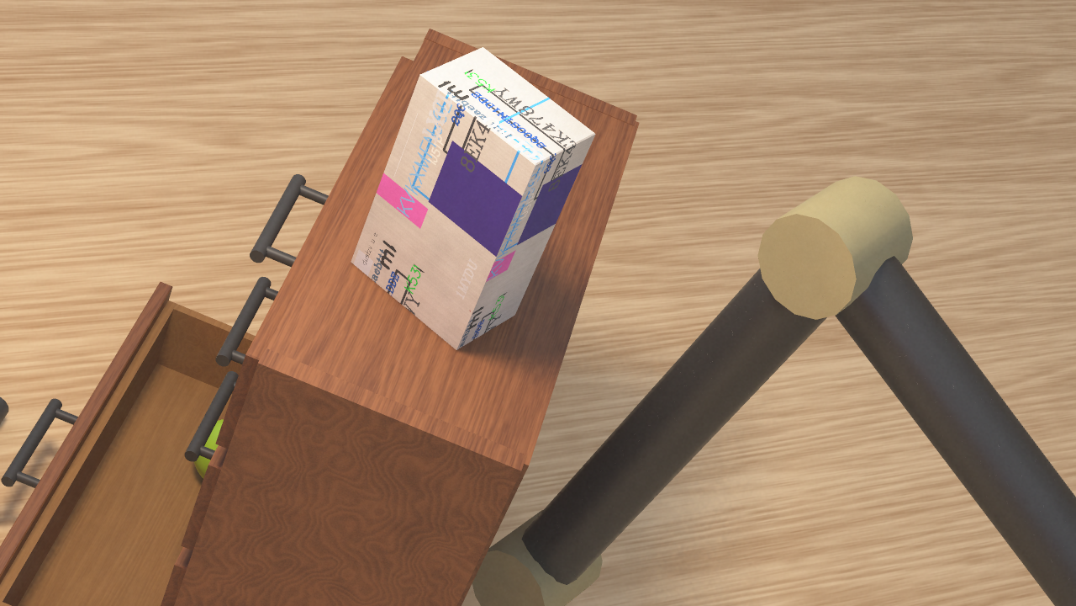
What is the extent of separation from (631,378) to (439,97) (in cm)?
85.2

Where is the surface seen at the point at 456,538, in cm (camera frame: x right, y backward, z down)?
(-5.4, -135.8, 15.4)

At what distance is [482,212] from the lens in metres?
1.316

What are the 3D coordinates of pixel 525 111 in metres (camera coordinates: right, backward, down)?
(-0.008, -1.313, -0.121)

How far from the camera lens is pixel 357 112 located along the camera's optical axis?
229.2 centimetres

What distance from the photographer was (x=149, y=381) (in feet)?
6.090

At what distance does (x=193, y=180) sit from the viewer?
211.2cm

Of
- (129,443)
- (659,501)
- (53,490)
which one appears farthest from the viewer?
(659,501)

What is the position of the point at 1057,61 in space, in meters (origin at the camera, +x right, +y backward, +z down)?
(0.737, -2.940, -0.343)

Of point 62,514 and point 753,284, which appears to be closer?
point 753,284

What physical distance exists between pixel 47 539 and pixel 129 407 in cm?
19.8

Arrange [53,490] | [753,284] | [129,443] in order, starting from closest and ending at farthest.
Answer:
[753,284] → [53,490] → [129,443]

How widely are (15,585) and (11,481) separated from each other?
0.116 meters

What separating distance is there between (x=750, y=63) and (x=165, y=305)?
106.2cm

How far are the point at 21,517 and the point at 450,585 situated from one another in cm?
39.3

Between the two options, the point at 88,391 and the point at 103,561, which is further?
the point at 88,391

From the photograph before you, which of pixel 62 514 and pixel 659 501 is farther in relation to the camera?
pixel 659 501

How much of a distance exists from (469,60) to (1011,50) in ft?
5.734

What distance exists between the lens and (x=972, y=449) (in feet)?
4.481

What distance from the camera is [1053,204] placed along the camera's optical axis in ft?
8.684

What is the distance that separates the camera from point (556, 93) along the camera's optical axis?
1.641 m

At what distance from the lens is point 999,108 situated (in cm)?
278.4

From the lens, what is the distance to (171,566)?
5.608 ft
